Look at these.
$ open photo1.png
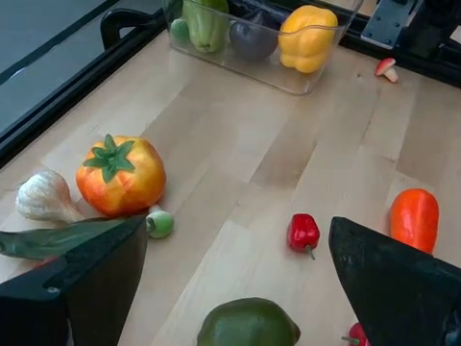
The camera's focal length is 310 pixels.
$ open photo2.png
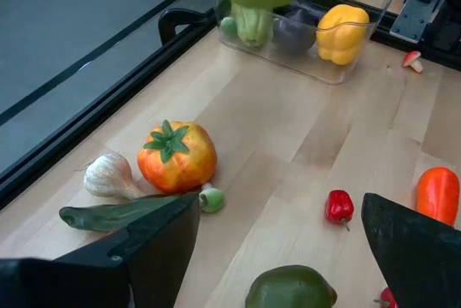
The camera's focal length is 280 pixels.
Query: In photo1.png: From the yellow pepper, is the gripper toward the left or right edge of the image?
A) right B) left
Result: B
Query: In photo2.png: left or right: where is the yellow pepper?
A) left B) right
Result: B
